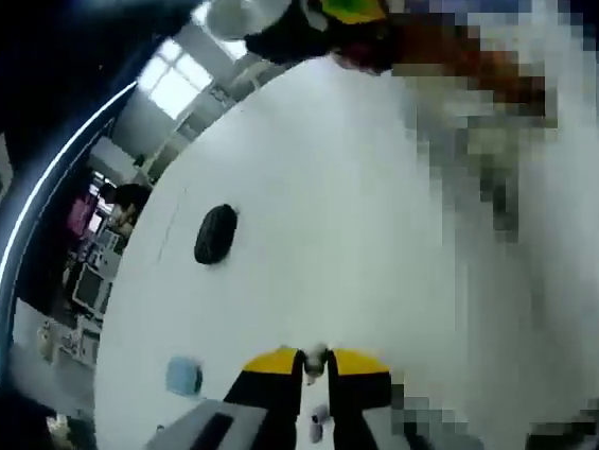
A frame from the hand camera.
Which is the more faraway one, the spot at (x=309, y=278) or the spot at (x=287, y=359)?
Answer: spot at (x=309, y=278)
How far away does the spot at (x=486, y=208) sit from the point where this was shot? [mm]
Answer: 130
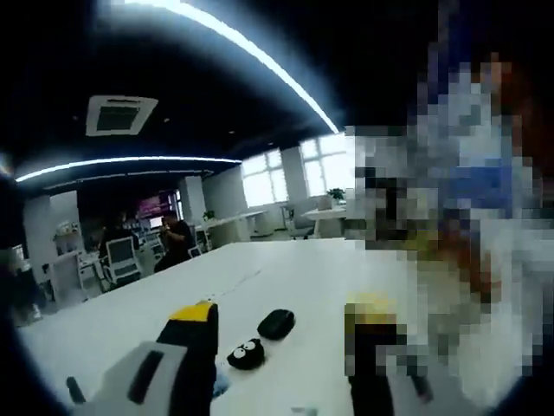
Which is the more faraway one, the spot at (x=139, y=172) or the spot at (x=344, y=268)?
Answer: spot at (x=139, y=172)
How far away does the spot at (x=274, y=280) sit from the point where this was shot? [mm]
Answer: 613
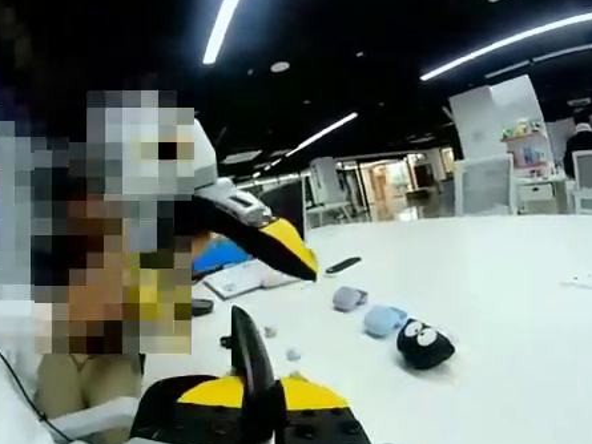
Which is the more faraway one, the spot at (x=204, y=210) or the spot at (x=306, y=32)?
Answer: spot at (x=306, y=32)
How far away does the spot at (x=166, y=33) sit from the point where this was shot? [mm]
Answer: 1920
